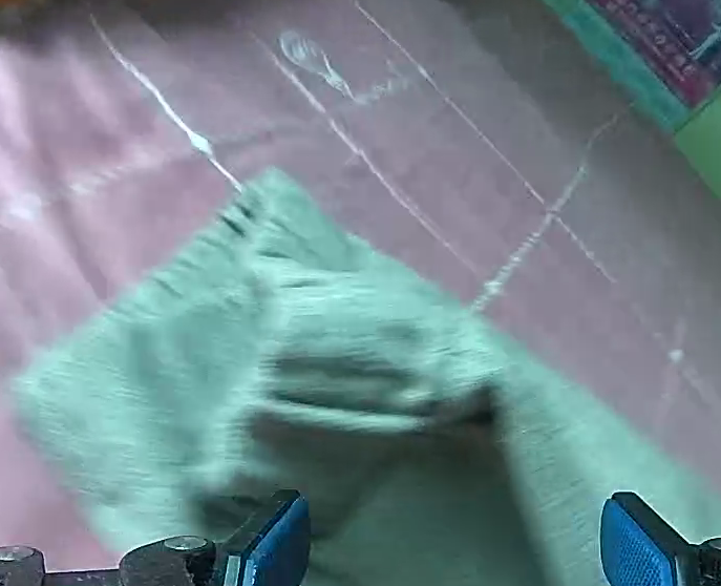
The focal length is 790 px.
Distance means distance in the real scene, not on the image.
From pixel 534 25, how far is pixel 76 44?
881 millimetres

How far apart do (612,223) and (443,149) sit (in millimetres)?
232

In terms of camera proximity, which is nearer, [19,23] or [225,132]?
[19,23]

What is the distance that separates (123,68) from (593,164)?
0.545 meters

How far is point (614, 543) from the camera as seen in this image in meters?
0.119

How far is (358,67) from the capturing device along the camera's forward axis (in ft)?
1.654

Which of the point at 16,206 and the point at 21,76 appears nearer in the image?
the point at 16,206

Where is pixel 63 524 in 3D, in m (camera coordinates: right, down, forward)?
(-0.071, 0.053, 0.171)

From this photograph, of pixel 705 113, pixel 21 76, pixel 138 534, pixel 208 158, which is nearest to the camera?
pixel 138 534

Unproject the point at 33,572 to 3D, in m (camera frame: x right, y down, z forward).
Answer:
(-0.043, 0.035, 0.090)

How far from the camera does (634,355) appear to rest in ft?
1.652

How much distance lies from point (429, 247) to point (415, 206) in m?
0.032

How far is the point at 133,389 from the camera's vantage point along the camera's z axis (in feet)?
0.624

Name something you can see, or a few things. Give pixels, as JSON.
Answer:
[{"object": "pants", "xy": [356, 351]}]

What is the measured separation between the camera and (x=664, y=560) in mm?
99

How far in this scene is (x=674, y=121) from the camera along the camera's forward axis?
5.909 feet

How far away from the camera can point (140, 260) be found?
252 mm

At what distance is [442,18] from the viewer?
713mm
